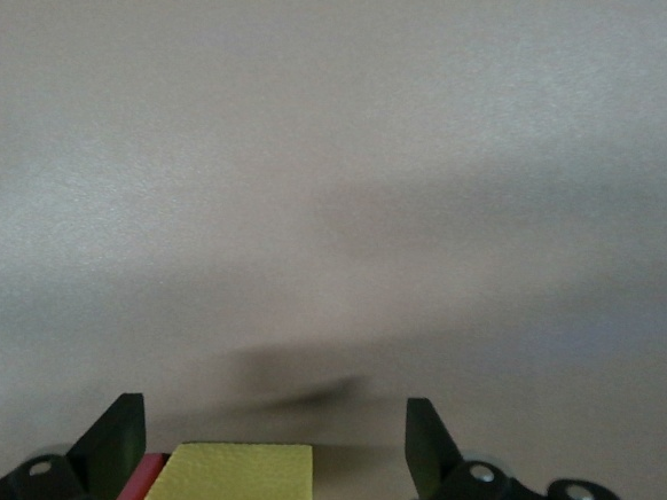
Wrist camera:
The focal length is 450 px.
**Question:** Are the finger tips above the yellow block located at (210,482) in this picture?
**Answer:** yes

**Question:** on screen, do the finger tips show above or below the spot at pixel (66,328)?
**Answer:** below

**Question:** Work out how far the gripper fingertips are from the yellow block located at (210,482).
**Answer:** approx 0.035 meters

